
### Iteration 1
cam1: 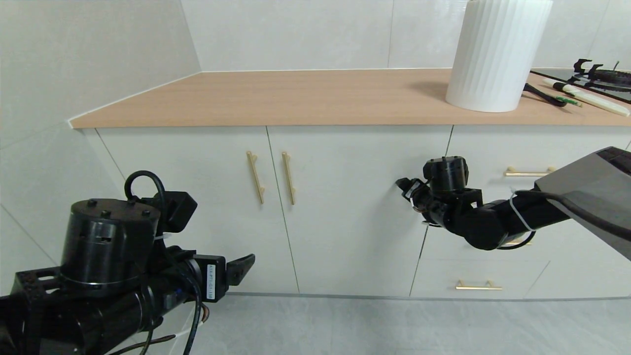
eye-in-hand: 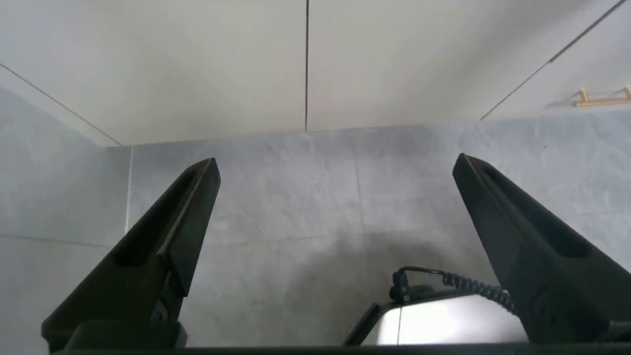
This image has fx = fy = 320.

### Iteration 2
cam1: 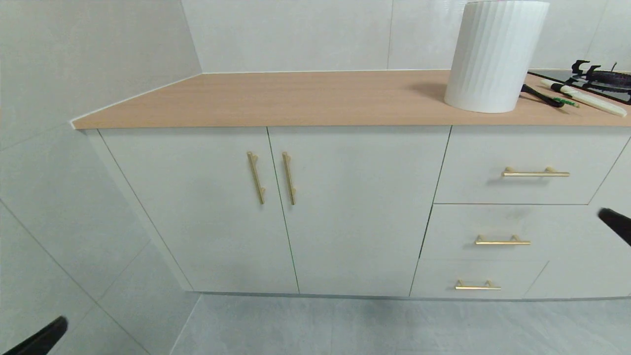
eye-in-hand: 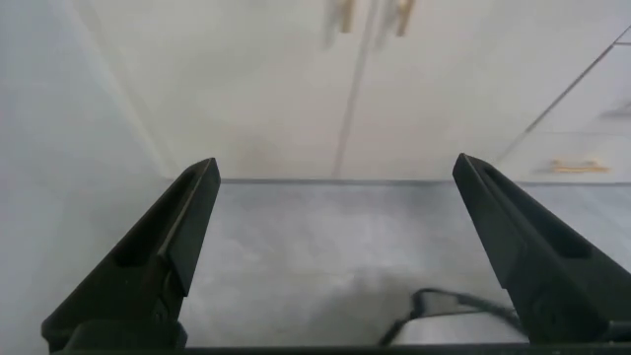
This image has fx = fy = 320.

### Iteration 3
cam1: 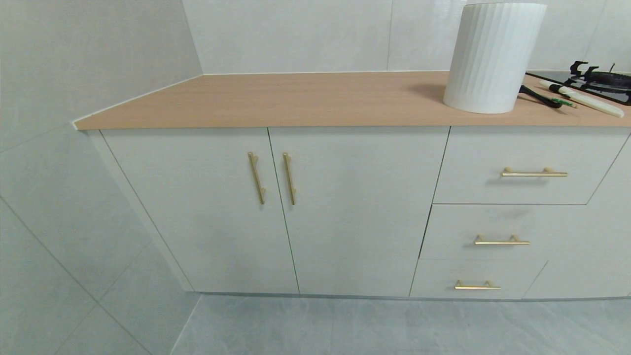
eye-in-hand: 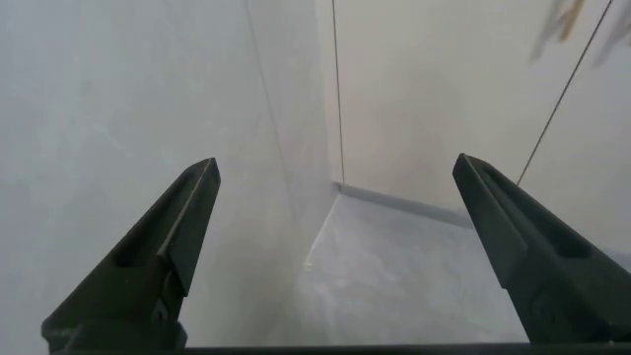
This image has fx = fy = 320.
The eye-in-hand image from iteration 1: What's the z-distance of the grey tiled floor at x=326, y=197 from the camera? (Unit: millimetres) 747 mm
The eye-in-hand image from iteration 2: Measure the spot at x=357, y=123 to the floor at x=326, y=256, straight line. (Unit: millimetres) 361 mm
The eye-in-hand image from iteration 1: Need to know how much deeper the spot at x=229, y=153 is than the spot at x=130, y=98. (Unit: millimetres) 271 mm
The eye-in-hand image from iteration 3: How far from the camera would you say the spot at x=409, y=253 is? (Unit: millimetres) 831 mm
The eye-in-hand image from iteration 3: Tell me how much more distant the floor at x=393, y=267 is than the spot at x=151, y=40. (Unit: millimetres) 512 mm
